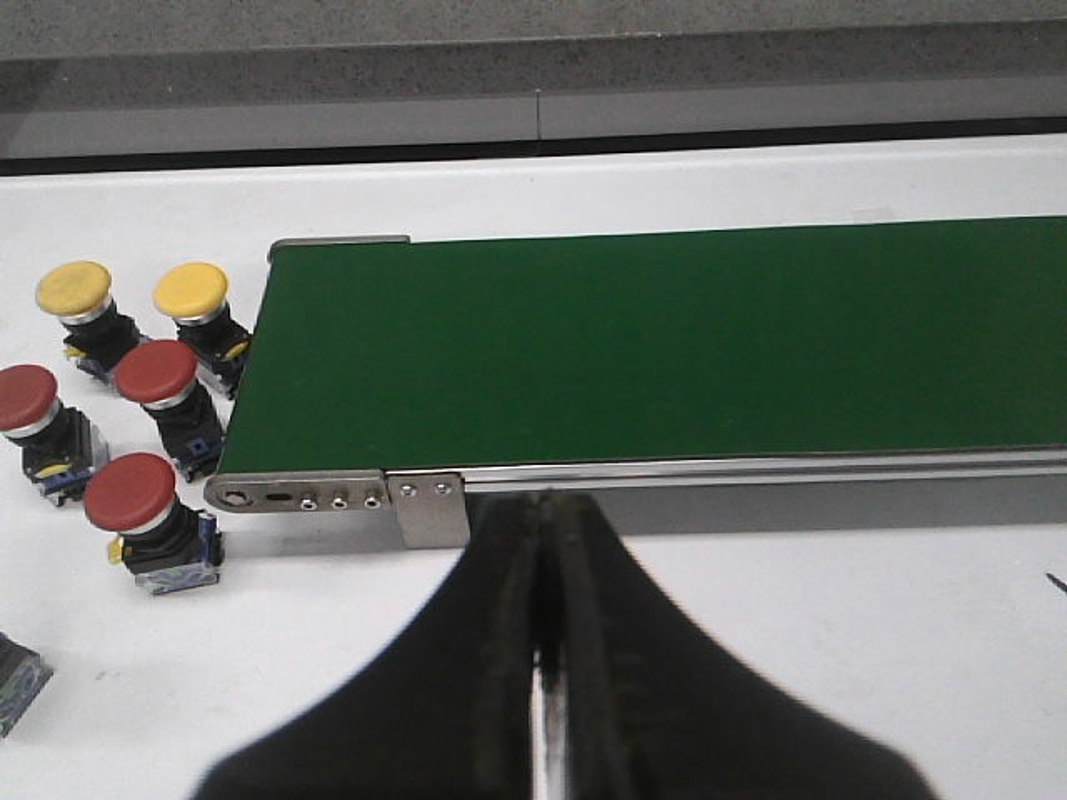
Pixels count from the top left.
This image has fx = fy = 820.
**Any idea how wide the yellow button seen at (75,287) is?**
3.7 cm wide.

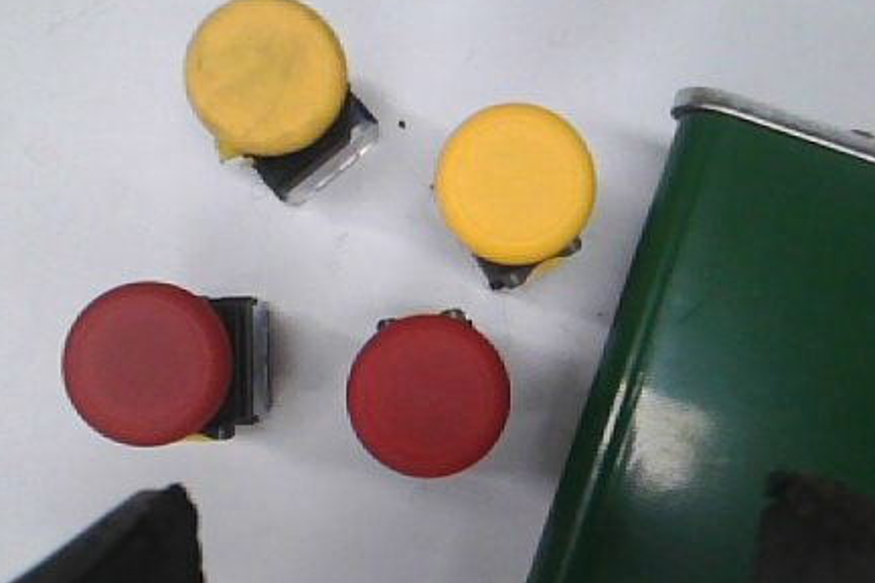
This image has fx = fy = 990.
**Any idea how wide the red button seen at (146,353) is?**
3.7 cm wide.

